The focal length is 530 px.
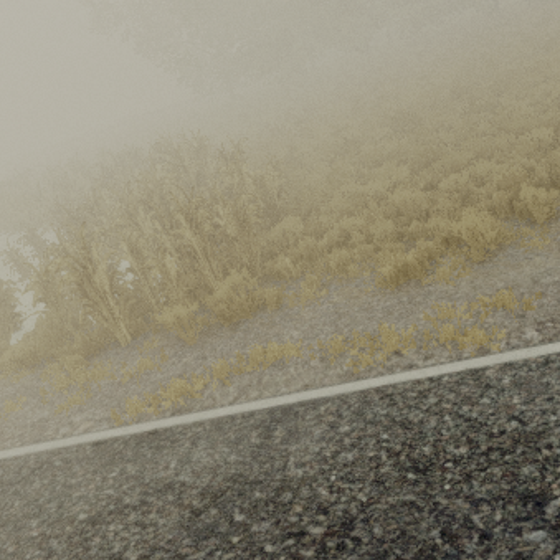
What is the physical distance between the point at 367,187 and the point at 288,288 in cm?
328

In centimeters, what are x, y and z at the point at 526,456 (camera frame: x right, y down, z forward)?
(181, 128, 397)

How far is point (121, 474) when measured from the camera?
17.6 feet

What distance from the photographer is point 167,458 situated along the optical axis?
537 cm

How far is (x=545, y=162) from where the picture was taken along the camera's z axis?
899 cm

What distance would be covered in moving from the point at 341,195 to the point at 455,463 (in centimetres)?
731

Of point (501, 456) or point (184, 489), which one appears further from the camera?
point (184, 489)

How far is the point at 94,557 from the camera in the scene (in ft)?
14.8

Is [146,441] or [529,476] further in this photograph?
[146,441]

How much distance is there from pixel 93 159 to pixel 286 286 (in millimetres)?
29047

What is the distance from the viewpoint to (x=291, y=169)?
14.3 meters

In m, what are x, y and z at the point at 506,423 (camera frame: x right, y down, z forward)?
(1.81, 1.14, 4.32)

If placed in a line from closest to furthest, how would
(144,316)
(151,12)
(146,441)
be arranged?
1. (146,441)
2. (144,316)
3. (151,12)

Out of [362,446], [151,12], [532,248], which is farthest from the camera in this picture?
[151,12]

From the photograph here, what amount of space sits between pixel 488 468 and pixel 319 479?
4.31 feet

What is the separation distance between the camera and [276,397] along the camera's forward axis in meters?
5.74

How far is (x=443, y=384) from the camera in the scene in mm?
5018

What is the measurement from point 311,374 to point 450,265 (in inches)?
104

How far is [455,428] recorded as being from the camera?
14.6 feet

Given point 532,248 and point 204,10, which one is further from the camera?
point 204,10

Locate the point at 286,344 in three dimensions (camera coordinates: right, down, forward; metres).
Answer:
(0.08, 0.77, 6.59)

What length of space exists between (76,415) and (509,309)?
554 centimetres
